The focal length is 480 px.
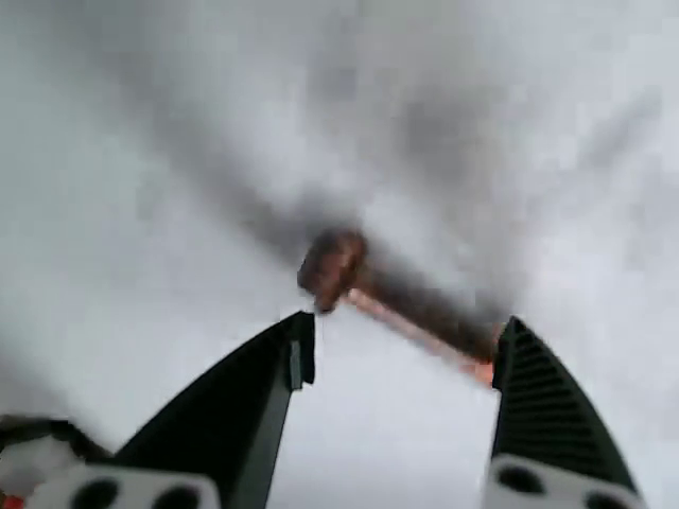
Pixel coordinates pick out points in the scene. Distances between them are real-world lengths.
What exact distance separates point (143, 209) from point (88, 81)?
0.04m

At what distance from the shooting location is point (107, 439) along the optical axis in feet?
0.79

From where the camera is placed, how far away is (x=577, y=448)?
8.2cm

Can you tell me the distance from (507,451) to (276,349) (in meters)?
0.06

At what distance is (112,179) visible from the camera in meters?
0.12

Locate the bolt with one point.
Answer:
[395,302]

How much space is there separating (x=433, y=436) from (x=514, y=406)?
8.3 centimetres

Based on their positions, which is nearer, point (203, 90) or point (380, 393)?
point (203, 90)

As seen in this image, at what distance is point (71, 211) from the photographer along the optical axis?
136 mm

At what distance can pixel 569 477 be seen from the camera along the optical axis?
0.240 feet

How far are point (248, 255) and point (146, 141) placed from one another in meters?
0.04

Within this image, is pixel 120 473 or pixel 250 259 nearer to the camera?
pixel 120 473

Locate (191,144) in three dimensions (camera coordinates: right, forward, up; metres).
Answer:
(-0.034, 0.112, 0.026)

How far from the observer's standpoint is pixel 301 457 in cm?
20.3

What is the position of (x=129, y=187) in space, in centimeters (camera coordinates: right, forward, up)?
(-5.4, 12.5, 1.7)

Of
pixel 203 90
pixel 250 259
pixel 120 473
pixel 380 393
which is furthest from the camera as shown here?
pixel 380 393

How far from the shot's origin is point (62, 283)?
0.527 feet

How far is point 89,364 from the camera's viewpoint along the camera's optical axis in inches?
7.59
